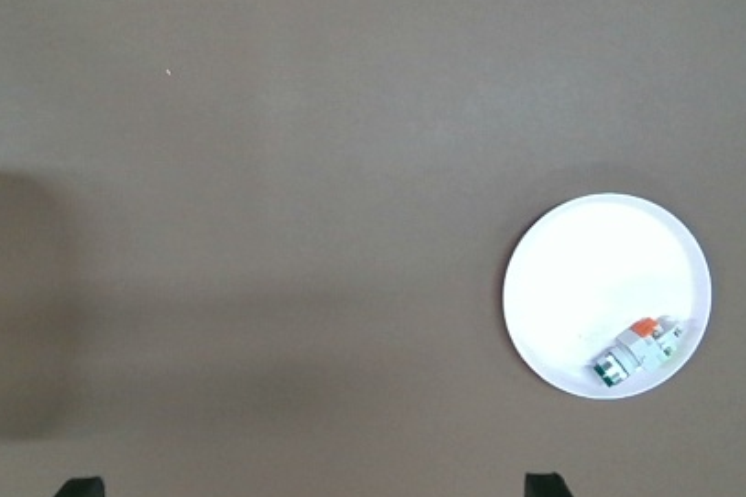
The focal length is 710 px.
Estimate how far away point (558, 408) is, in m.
0.653
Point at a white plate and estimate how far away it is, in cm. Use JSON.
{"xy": [605, 263], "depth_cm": 64.0}
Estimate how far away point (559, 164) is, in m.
0.640
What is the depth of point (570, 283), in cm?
64.1
